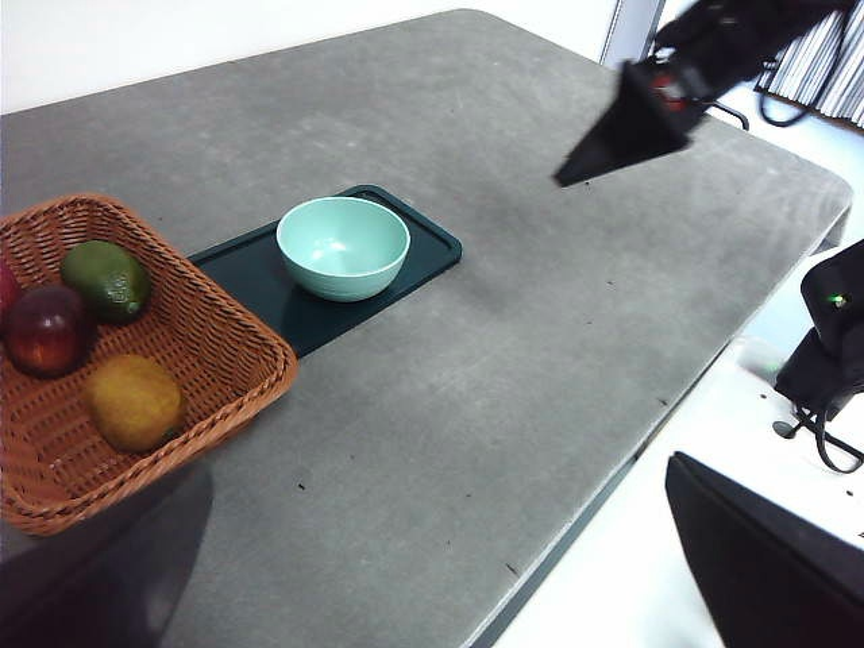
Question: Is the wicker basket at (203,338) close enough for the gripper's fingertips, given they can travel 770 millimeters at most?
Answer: Yes

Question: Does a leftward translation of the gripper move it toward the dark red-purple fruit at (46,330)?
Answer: Yes

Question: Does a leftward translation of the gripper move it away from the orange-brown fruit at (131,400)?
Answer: No

